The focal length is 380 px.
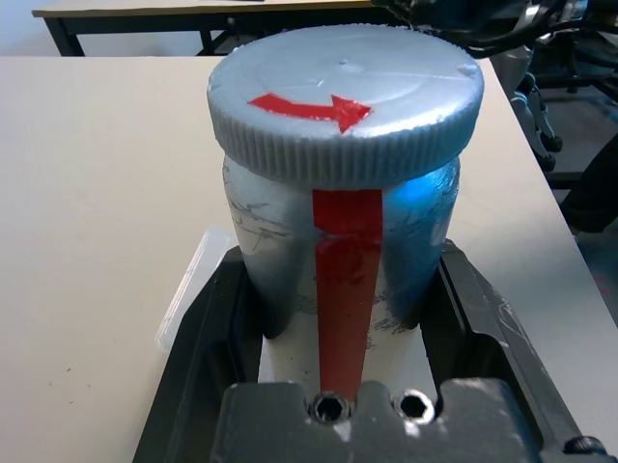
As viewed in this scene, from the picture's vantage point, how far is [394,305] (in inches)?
3.52

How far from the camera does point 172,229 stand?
0.313 metres

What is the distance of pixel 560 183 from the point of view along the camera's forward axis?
141.9cm

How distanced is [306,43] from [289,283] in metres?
0.054

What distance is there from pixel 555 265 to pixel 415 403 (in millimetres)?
269

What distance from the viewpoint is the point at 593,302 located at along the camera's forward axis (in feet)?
0.828

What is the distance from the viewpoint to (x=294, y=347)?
101 millimetres

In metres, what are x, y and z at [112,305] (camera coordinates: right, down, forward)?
(-0.133, 0.048, 0.254)

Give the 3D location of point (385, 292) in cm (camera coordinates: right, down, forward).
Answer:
(1.7, 1.3, 8.5)

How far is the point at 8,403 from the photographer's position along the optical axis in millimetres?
204

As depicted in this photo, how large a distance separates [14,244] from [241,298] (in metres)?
0.300

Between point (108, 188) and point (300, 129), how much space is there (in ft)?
1.146

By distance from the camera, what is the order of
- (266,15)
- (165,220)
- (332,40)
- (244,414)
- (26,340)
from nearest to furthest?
(244,414), (332,40), (26,340), (165,220), (266,15)

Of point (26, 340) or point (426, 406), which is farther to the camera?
point (26, 340)

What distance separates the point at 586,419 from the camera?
0.648ft

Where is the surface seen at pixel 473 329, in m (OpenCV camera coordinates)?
(0.034, 0.020, 0.078)

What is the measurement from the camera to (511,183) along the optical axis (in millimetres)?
352

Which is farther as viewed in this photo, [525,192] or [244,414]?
[525,192]

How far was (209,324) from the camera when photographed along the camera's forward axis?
0.082 meters

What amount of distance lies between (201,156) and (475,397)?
0.384 meters

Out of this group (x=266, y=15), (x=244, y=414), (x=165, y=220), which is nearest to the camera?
(x=244, y=414)

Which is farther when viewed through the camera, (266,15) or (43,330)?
(266,15)

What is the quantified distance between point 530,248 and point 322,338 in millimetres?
260
